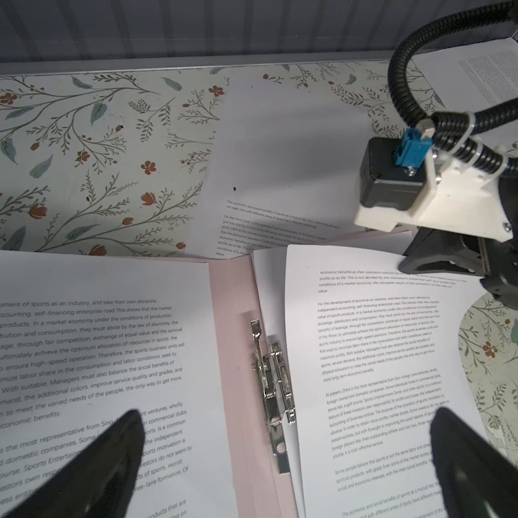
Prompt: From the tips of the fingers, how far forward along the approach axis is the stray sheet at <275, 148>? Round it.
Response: Around 14 in

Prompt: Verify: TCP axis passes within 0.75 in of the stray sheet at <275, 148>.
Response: No

